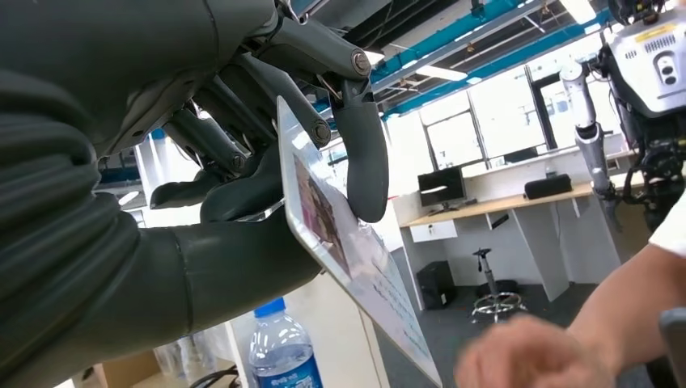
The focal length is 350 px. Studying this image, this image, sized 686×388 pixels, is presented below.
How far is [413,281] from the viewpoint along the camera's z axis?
2978 mm

